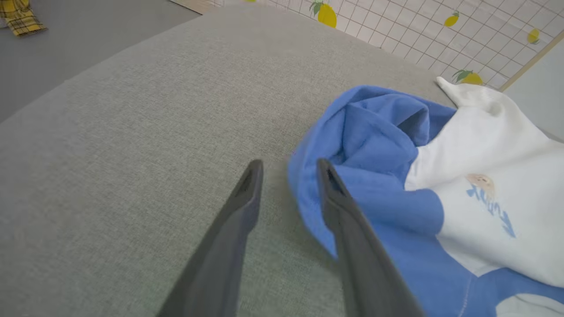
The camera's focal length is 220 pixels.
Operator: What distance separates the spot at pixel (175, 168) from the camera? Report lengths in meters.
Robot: 0.160m
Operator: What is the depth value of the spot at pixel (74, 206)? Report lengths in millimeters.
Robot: 137mm
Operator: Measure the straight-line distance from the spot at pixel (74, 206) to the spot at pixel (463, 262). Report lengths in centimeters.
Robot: 26.8cm
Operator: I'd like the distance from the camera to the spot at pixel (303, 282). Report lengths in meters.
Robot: 0.135m
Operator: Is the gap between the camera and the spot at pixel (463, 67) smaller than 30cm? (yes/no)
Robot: no
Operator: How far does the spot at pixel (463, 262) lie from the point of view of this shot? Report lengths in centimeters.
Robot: 14.5cm
